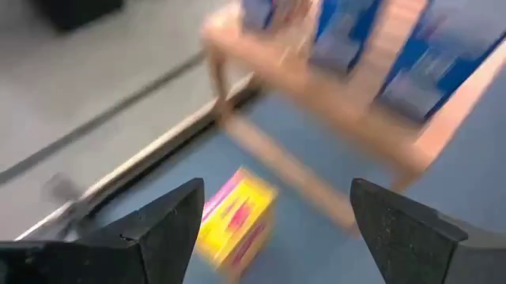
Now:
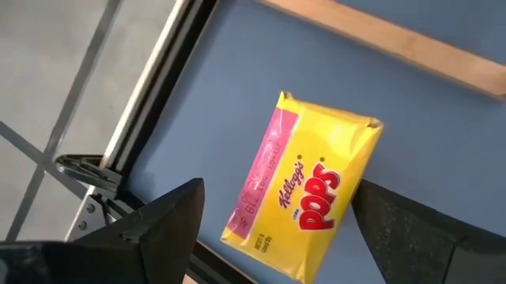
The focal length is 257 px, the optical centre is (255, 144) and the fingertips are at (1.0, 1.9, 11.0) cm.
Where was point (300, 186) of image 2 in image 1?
[234, 209]
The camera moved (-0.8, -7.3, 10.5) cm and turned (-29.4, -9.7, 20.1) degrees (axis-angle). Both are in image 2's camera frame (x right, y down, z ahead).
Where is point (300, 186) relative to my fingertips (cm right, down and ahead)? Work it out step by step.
In image 1: (234, 209)
Lens distortion: small
Without the rotation = (234, 209) rotated by (29.4, 9.7, -20.1) degrees = (278, 72)
Parallax in y = 72 - 186 = -114 px
Pixels from centre = 72 - 144 = -72 px
Depth = (focal length × move down - pixels from centre × move ahead) / parallax = (257 × (-7.3) - (-72) × 10.5) / (-114) = (-1876.1 - (-756)) / (-114) = -1120.1 / (-114) = 9.8 cm
Right of the camera = (x - centre x) × depth / focal length = (300 - 255) × 9.8 / 257 = 1.7 cm
Down from the camera = (y - centre y) × depth / focal length = (186 - 144) × 9.8 / 257 = 1.6 cm
Offset = (right, down, depth) - fingertips = (1.7, 1.6, 9.8) - (1.0, 1.9, 11.0) = (0.7, -0.3, -1.2) cm
Between the fingers? yes
